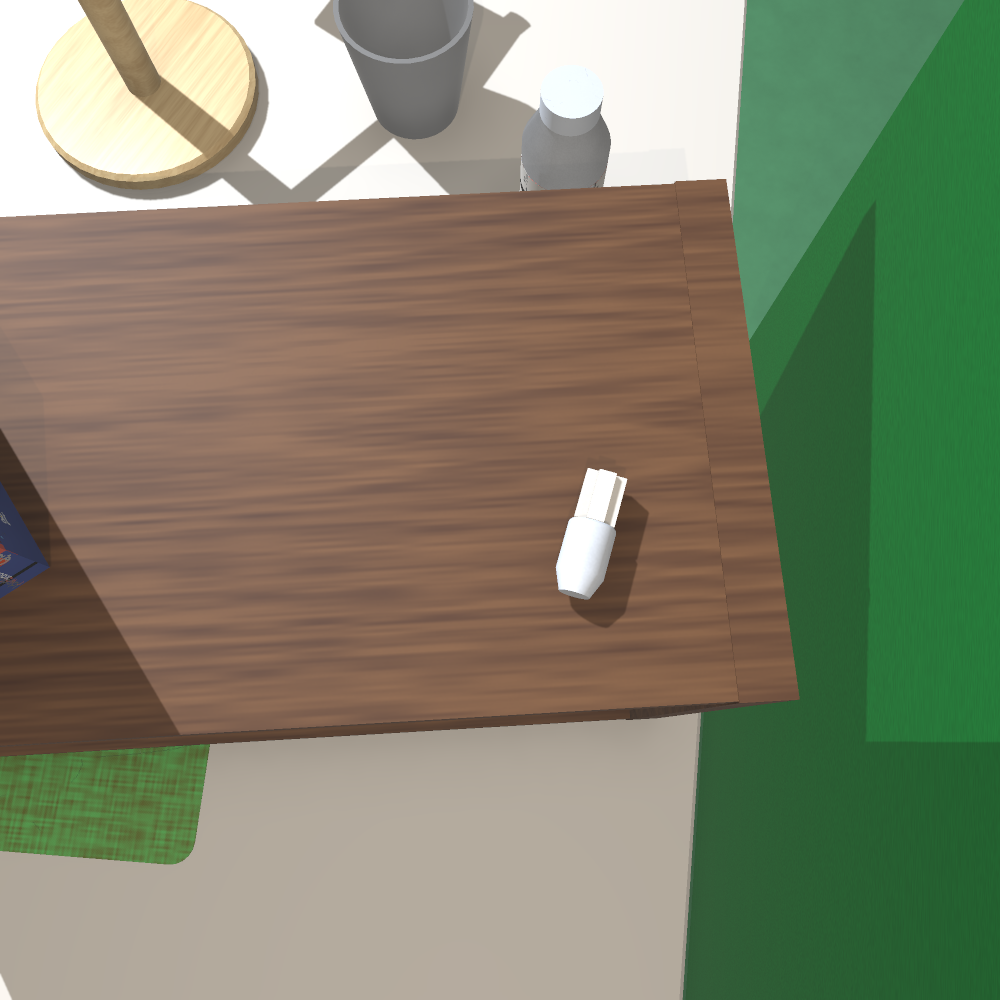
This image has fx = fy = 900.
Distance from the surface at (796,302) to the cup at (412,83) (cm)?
66.4
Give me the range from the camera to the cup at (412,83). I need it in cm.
49.8
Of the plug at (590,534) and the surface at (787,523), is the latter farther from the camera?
Yes.
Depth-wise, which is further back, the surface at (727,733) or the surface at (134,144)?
surface at (727,733)
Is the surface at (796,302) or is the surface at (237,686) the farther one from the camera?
surface at (796,302)
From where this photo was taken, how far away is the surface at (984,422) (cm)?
56.8
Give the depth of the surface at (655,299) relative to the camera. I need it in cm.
27.9
